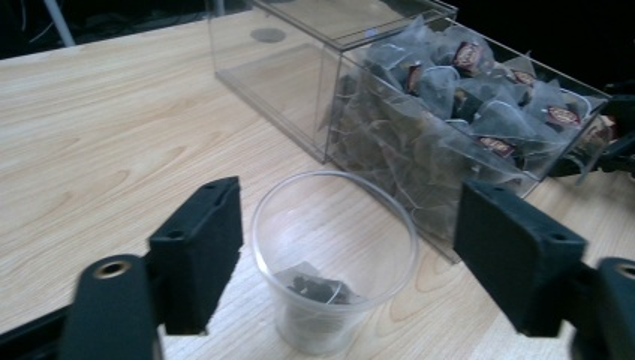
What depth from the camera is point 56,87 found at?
1.084 ft

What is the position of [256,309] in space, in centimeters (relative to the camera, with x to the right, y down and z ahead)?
(-3.8, 8.2, 20.5)

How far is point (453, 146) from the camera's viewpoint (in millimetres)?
196

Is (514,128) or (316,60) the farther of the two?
(316,60)

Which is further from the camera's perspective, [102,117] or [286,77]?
[102,117]

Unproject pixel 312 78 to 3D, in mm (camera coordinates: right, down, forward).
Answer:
(-4, -79, 252)

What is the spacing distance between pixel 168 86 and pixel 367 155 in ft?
0.78

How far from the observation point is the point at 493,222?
3.20 inches

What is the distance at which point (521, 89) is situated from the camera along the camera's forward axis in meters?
0.23

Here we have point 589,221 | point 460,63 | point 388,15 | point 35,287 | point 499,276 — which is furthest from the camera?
point 388,15

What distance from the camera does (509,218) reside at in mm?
76

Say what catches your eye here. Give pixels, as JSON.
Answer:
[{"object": "clear plastic cup", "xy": [333, 258]}]

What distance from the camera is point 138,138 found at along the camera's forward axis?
0.966ft

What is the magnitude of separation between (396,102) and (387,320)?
0.464 ft

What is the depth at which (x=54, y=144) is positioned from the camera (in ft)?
0.91

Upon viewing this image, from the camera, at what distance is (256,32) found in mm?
278

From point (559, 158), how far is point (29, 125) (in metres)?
0.42

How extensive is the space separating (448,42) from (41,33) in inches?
78.78
